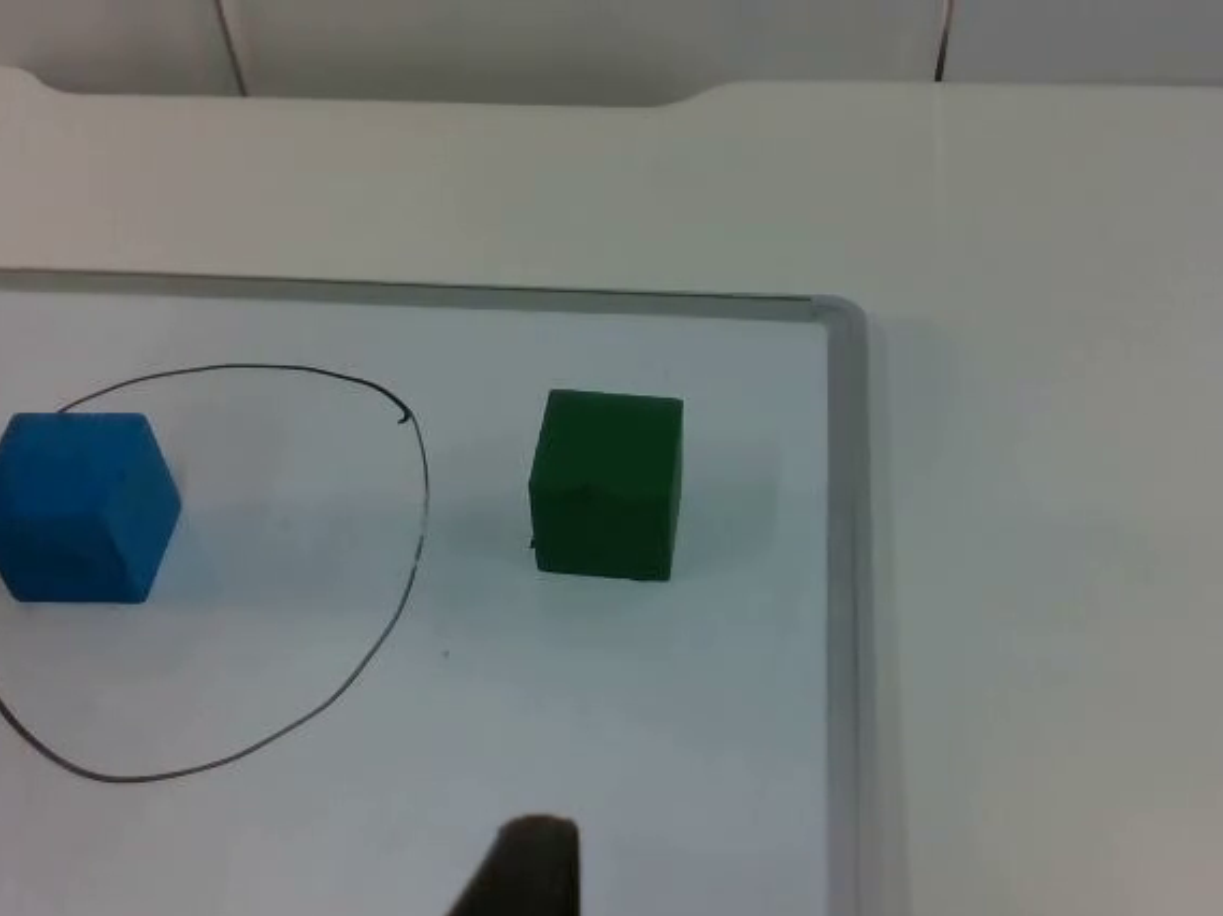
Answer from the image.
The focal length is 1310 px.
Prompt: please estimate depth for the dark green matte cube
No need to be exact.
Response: 0.45 m

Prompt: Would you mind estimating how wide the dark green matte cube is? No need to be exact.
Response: 0.05 m

